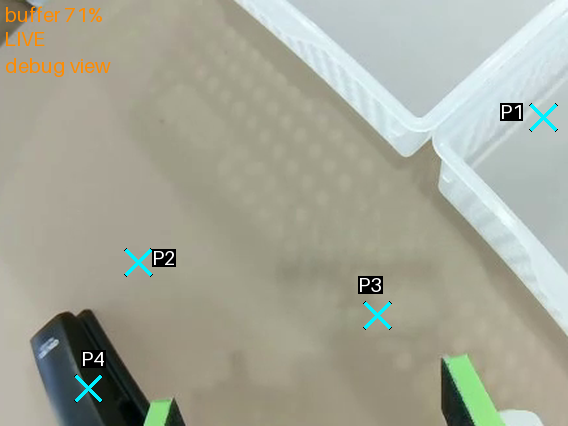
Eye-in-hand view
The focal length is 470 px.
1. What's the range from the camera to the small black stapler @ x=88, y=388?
21.1 centimetres
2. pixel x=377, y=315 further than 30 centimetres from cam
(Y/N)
N
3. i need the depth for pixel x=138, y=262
26.2 centimetres
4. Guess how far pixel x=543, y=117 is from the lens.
23.8 centimetres
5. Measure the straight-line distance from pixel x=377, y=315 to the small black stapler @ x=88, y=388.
15.2 centimetres
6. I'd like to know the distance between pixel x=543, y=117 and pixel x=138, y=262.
24.5 centimetres
